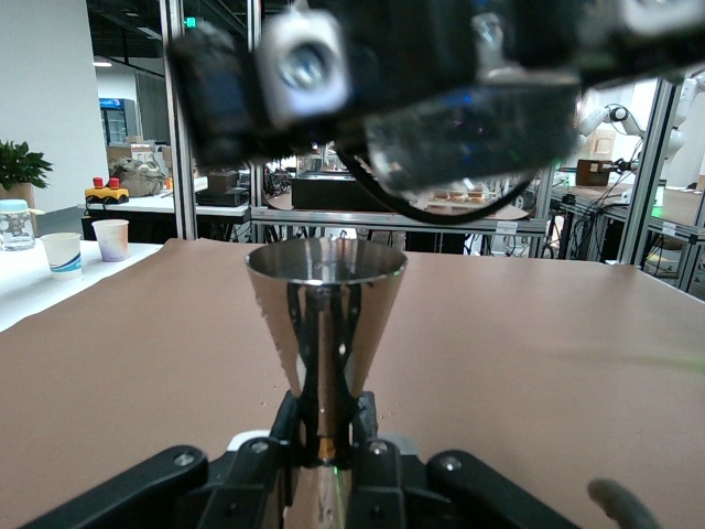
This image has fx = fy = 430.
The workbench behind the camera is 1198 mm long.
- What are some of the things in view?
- A shiny metal jigger held in a black gripper, paper cups, a clear jar, a green plant, a brown-covered table and metal frames.
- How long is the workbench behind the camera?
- 1198 mm
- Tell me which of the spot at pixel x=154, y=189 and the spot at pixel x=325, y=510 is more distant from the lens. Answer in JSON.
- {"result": "spot at pixel x=154, y=189"}
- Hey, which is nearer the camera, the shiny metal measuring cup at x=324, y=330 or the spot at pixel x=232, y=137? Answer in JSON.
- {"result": "shiny metal measuring cup at x=324, y=330"}
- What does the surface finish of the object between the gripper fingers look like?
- It is smooth and mirror-like, with dark reflections running down it.
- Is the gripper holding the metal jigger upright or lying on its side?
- Upright
